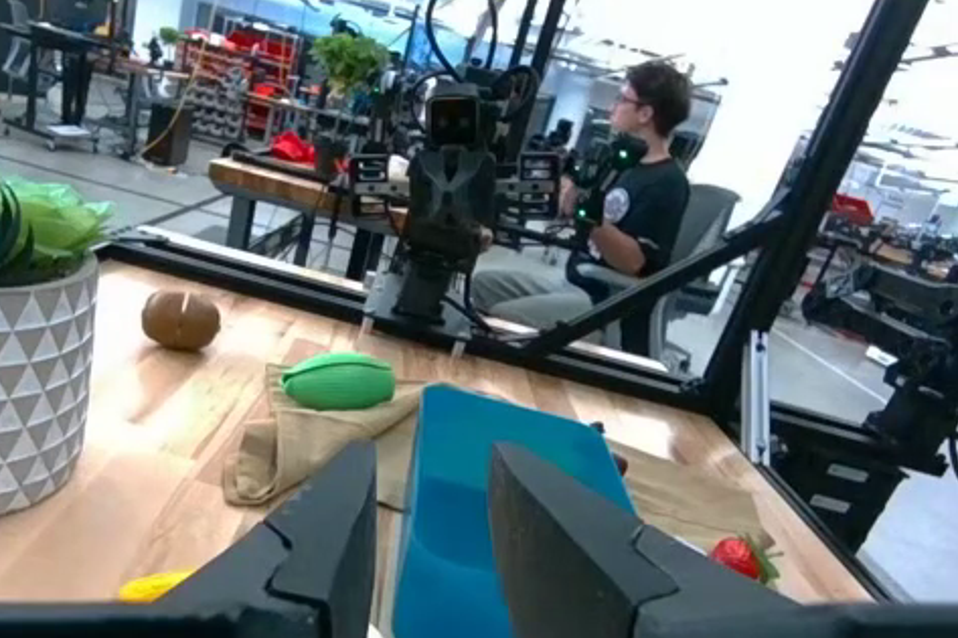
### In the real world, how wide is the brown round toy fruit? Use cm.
6.4

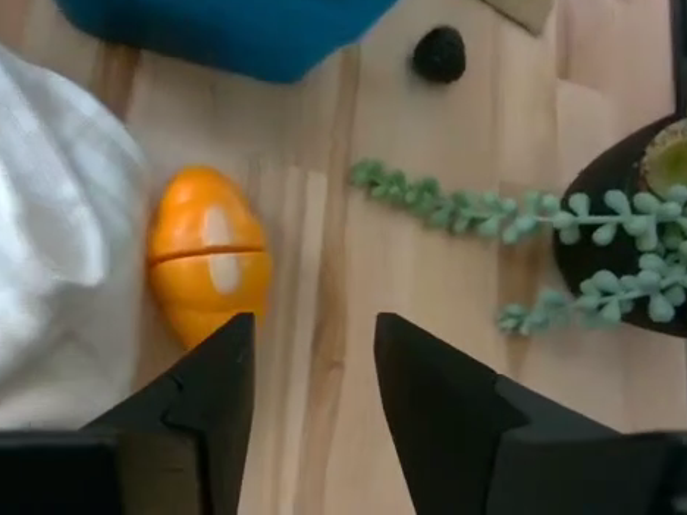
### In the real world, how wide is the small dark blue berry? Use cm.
2.4

